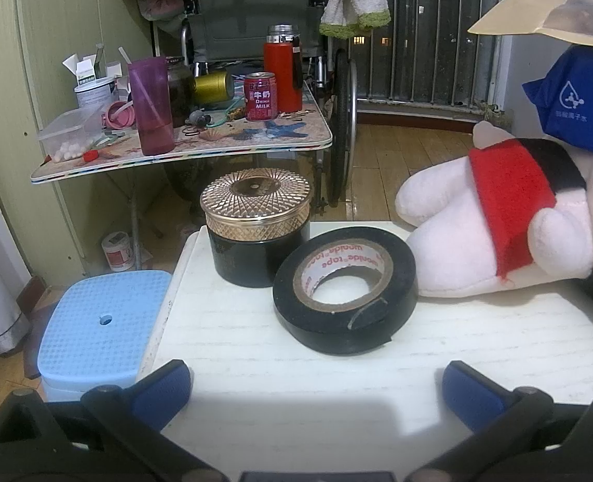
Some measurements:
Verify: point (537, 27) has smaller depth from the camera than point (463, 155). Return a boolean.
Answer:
true
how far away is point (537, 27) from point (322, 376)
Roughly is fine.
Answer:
Approximately 186 millimeters.
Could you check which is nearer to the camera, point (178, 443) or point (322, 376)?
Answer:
It's point (178, 443).
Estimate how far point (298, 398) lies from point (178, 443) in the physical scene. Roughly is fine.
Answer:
Roughly 51 millimeters.
